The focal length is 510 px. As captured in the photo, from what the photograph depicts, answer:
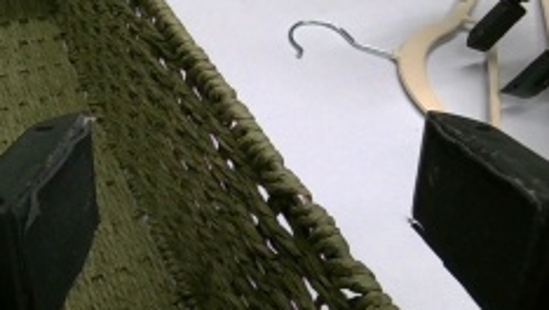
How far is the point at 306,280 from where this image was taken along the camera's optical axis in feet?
0.448

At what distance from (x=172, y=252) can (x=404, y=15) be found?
0.987ft

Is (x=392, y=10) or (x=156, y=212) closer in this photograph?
(x=156, y=212)

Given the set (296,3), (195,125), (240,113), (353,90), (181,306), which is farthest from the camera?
(296,3)

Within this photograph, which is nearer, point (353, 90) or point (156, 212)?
point (156, 212)

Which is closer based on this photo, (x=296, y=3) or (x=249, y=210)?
(x=249, y=210)

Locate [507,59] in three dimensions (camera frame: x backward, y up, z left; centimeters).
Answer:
(-42.0, 7.5, -18.3)

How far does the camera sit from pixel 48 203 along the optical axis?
7.9cm

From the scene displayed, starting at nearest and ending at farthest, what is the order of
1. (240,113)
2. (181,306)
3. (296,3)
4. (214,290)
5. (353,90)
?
(240,113) → (214,290) → (181,306) → (353,90) → (296,3)

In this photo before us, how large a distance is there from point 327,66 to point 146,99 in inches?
7.39

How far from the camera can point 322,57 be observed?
1.224ft

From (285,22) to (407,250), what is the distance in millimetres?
202

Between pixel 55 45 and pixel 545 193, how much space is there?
0.313m

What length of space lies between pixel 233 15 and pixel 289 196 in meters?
0.283

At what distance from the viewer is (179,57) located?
0.166 m

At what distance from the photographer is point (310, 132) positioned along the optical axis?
12.58 inches

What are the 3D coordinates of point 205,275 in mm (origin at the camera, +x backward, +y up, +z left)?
(-202, -48, 28)

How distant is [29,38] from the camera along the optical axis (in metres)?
0.319

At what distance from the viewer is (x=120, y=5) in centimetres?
20.5

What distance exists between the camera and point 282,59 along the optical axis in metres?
0.362

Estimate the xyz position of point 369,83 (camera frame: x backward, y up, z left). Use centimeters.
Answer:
(-36.5, 5.0, -6.5)

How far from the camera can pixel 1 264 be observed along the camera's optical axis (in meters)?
0.069

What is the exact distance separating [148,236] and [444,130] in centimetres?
17.8
